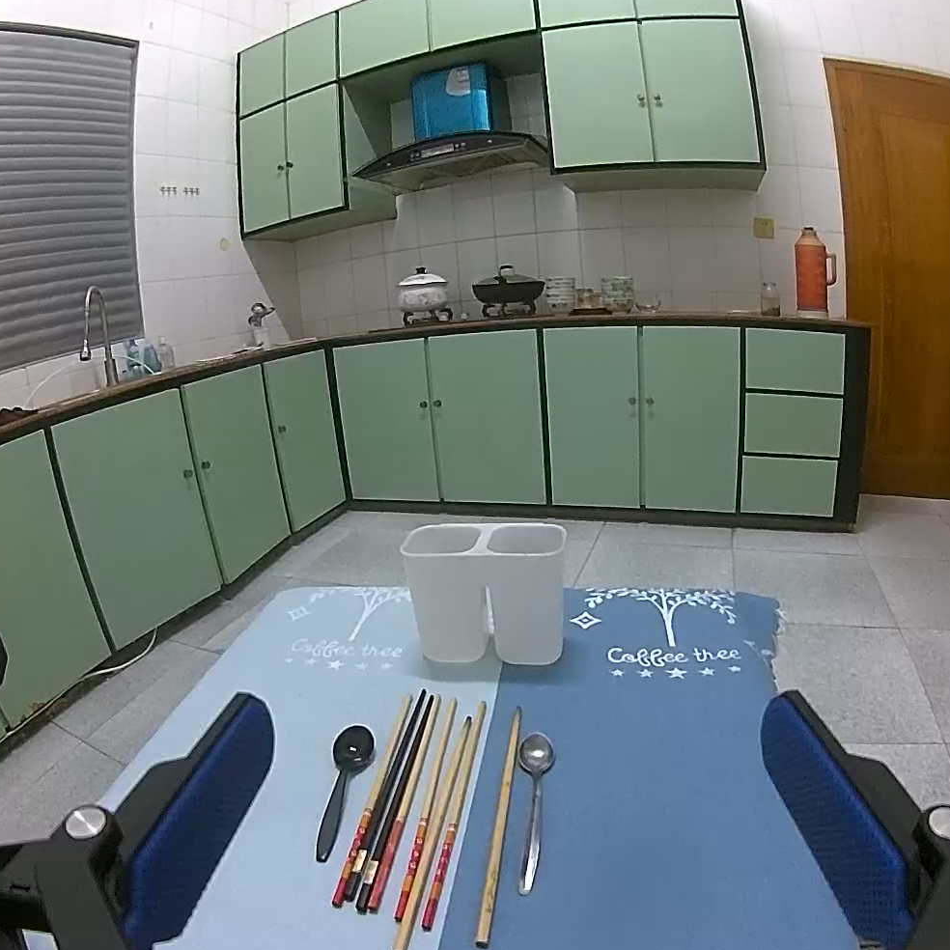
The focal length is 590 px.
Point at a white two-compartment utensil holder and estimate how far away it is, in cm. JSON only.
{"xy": [455, 563], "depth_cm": 53.6}
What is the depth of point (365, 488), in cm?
260.2
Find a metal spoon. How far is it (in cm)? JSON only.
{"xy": [535, 755], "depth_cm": 44.9}
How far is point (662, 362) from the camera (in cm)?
200.1
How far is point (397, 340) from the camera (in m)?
2.274
